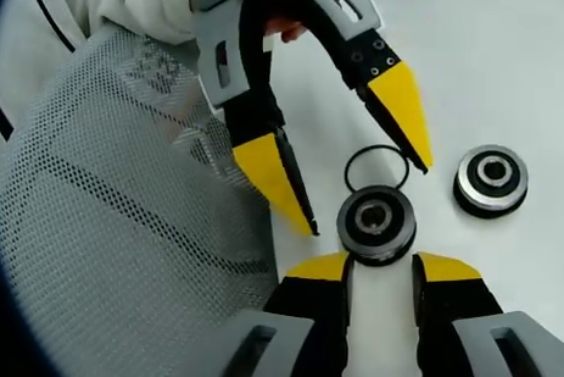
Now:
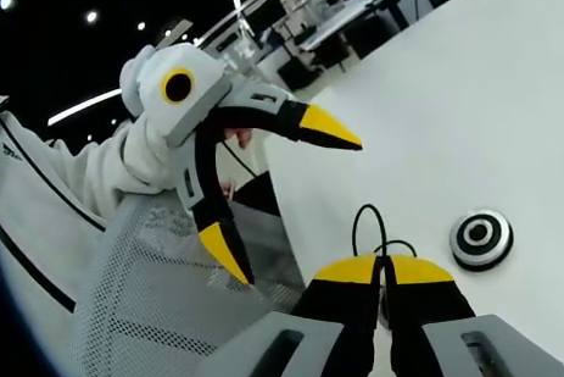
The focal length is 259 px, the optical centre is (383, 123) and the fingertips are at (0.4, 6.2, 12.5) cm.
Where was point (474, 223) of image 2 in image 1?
[492, 159]
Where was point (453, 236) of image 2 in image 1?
[465, 163]
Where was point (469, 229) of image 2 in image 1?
[485, 163]
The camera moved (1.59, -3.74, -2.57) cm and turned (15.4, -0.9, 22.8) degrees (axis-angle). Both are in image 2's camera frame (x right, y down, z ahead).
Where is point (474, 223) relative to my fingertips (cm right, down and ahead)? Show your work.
Match in image 1: (492, 159)
Lens distortion: large, but it mostly cancels out here
Without the rotation = (492, 159) rotated by (-15.4, 0.9, -22.8) degrees = (523, 182)
Shift in x = 523 - 474 = 49 px
Pixels from centre = 523 - 383 = 140 px
Depth = (focal length · move right - pixels from centre · move ahead) / shift = (259 · 1.59 - 140 · (-2.57)) / 49 = (411.81 - (-359.8)) / 49 = 771.61 / 49 = 15.7 cm
Right of the camera ≈ 6.1 cm
Down from the camera ≈ 6.8 cm
Offset = (right, down, depth) - fingertips = (6.1, 6.8, 15.7) - (0.4, 6.2, 12.5) = (5.7, 0.6, 3.2) cm
If I closed now, would that point be between the fingertips? no
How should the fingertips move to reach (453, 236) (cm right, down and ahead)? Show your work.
Match in image 1: (465, 163)
Lens distortion: large, but it mostly cancels out here
Without the rotation = (465, 163) rotated by (-15.4, 0.9, -22.8) degrees = (499, 198)
Shift in x = 499 - 453 = 46 px
Pixels from centre = 499 - 383 = 116 px
Depth = (focal length · move right - pixels from centre · move ahead) / shift = (259 · 1.59 - 116 · (-2.57)) / 46 = (411.81 - (-298.12)) / 46 = 709.93 / 46 = 15.4 cm
Right of the camera ≈ 4.6 cm
Down from the camera ≈ 7.3 cm
Offset = (right, down, depth) - fingertips = (4.6, 7.3, 15.4) - (0.4, 6.2, 12.5) = (4.2, 1.1, 2.9) cm
If I closed now, would that point be between the fingertips? no
